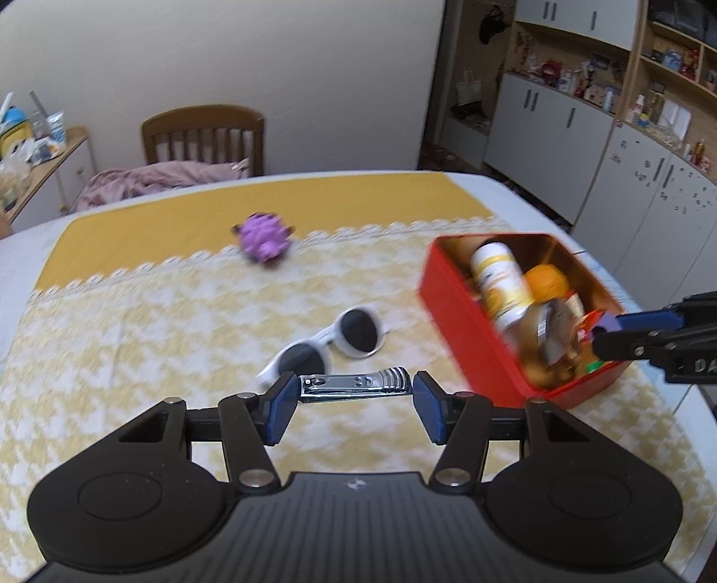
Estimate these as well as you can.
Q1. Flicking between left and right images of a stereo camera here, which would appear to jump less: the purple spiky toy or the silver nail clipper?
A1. the purple spiky toy

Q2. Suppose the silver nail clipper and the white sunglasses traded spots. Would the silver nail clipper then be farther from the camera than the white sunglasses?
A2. yes

